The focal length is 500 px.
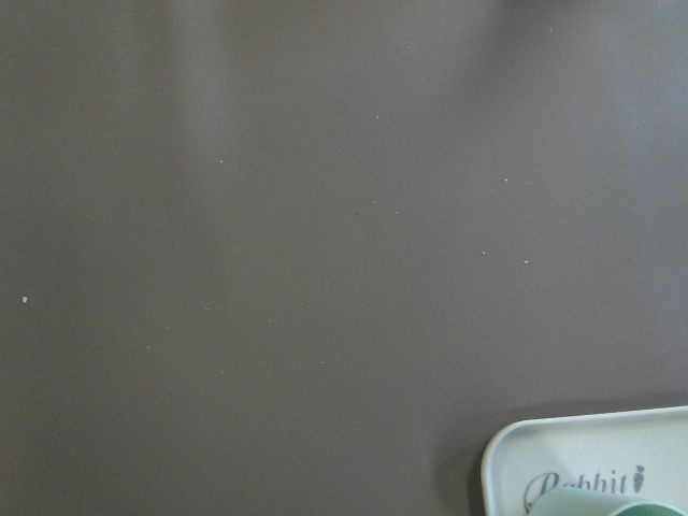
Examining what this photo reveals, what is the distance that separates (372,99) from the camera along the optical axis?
37.7 centimetres

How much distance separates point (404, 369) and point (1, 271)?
27.5 centimetres

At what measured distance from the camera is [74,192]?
0.34 meters

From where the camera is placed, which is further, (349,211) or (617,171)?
(617,171)

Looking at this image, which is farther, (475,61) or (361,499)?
(475,61)

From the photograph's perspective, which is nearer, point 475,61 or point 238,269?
point 238,269

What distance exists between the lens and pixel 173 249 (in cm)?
34.1

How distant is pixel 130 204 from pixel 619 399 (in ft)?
1.19

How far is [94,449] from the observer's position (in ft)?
1.02

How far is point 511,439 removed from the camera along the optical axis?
33.2 centimetres

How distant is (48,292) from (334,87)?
0.25m

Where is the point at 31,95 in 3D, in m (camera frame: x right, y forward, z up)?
(-0.223, 0.355, 0.118)

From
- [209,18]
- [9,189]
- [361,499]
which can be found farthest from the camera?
[209,18]

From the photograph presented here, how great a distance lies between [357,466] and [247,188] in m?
0.20

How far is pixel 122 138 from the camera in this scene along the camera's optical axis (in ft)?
1.16

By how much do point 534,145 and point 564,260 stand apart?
91mm

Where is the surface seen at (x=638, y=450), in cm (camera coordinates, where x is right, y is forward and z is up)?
(19.8, 33.7, -12.9)

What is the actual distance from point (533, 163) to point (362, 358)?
19.5 cm

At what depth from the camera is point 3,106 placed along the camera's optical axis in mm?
352

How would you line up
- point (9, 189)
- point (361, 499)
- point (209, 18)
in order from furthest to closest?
point (209, 18) > point (9, 189) > point (361, 499)

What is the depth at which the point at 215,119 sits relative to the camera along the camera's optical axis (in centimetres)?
36.3

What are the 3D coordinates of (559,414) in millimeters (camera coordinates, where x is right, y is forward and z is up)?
(146, 339, -104)

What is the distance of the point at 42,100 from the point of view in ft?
1.17
